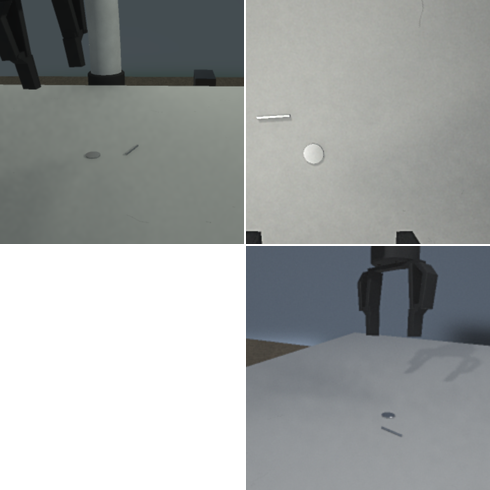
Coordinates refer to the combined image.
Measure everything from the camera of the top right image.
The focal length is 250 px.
- distance from camera to the coin at 313,153 in centimetres? Digits only.
= 24.4
- What's the camera depth reading for pixel 342,5 in centimetres? Digits only.
= 23.5
- How far away does pixel 265,37 sit from the point where this was shot in centimetres? Digits only.
= 23.3
- At what distance from the camera does pixel 363,151 appear in centimetres? Digits only.
= 24.8
- Tell me if pixel 373,37 is beyond 20 cm from the camera. Answer yes or no.
= Yes
- Say the depth of pixel 271,184. Report lengths in centimetres. Digits only.
= 24.7
